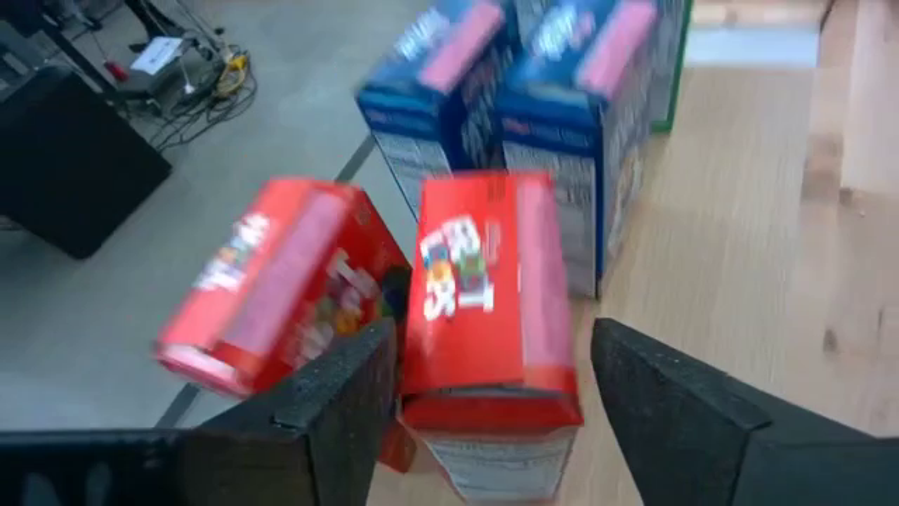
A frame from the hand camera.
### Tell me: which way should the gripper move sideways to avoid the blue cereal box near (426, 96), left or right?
Right.

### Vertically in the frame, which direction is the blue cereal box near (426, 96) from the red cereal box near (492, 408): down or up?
Up.

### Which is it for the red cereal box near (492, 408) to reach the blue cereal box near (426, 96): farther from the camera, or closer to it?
Farther.

